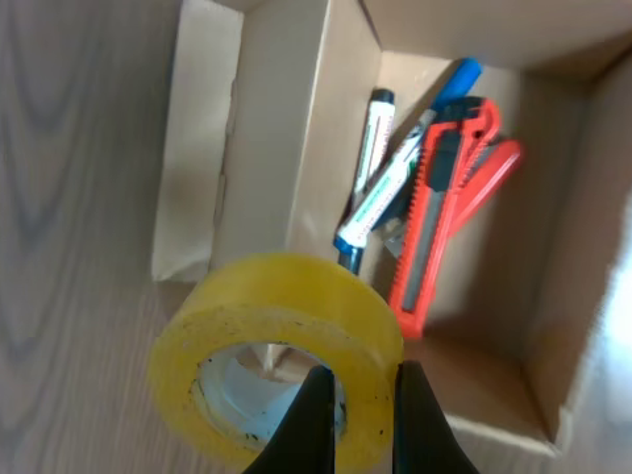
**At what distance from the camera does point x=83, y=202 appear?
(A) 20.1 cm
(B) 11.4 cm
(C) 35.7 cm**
C

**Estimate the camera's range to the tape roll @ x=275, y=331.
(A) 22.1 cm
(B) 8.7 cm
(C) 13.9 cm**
B

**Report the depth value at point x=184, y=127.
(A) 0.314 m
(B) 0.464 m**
A

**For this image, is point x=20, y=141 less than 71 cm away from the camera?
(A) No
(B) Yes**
B

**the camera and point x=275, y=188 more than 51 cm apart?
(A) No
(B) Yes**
A

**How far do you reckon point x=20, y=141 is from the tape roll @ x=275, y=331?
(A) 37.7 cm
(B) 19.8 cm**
A

